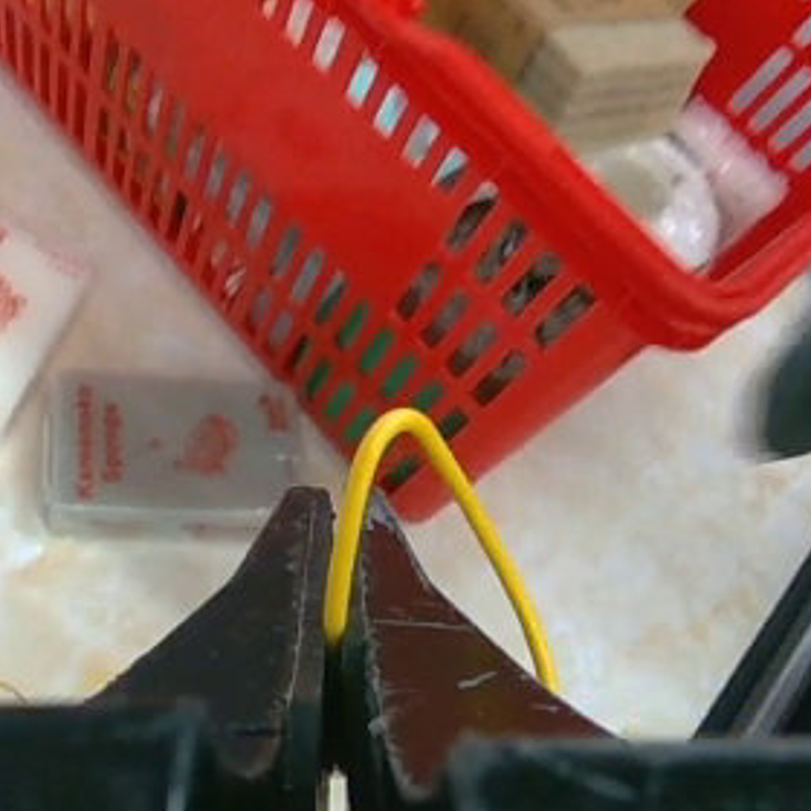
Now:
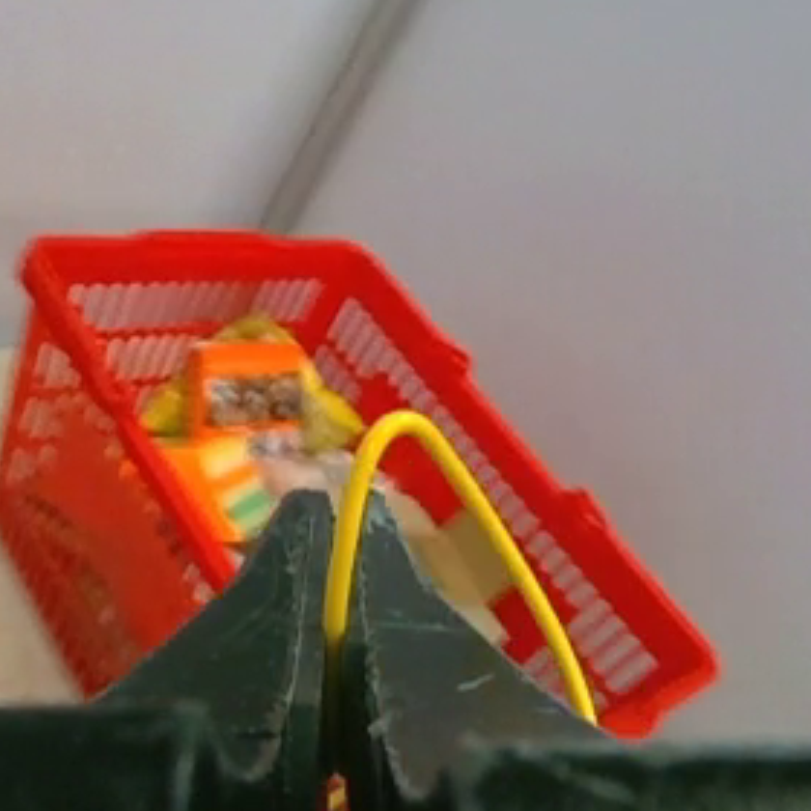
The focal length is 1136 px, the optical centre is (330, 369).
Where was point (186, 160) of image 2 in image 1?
out of view
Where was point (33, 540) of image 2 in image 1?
[31, 30]
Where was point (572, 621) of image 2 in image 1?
[805, 22]
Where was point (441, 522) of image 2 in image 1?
out of view
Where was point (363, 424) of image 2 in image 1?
out of view
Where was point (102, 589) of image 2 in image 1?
[143, 70]
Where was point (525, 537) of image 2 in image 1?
out of view
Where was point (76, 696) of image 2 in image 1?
[141, 234]
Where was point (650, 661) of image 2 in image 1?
out of view
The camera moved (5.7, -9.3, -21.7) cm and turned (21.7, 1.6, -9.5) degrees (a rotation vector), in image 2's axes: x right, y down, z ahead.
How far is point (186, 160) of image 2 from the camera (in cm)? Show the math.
Same point in image 1: out of view, so can't triangulate
Depth by eye: about 103.2 cm
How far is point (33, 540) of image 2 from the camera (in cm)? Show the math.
Same point in image 1: (31, 30)
Lens distortion: small
Corrected for the turn = (31, 30) rotated by (-21.7, -1.6, 9.5) degrees = (34, 422)
Disparity in y = 422 - 540 = -118 px
Pixels from centre = 422 - 369 = 53 px
Depth = (focal length * move down - pixels from centre * move ahead) / disparity = (1136 * (-9.3) - 53 * (-21.7)) / (-118) = (-10564.8 - (-1150.1)) / (-118) = -9414.7 / (-118) = 79.8 cm
